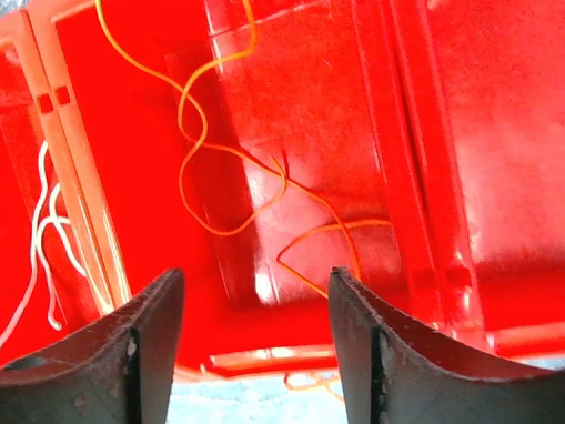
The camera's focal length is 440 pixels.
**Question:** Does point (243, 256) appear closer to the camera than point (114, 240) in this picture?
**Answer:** no

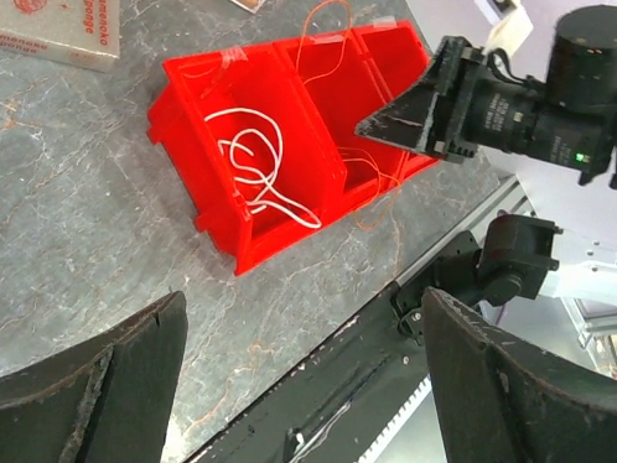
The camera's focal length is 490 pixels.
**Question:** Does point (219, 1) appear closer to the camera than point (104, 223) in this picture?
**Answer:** no

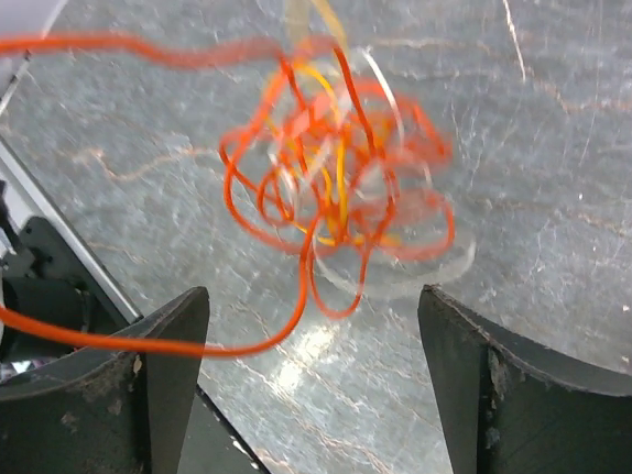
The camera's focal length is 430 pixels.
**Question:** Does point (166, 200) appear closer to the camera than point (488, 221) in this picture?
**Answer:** no

